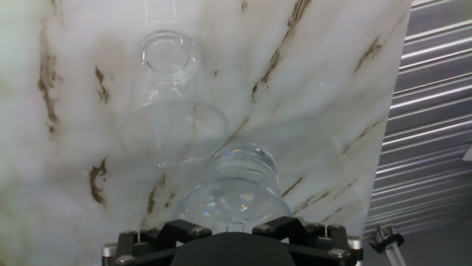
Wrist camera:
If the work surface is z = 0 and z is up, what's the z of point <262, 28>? 0.0 cm
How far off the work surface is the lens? 23.9 cm
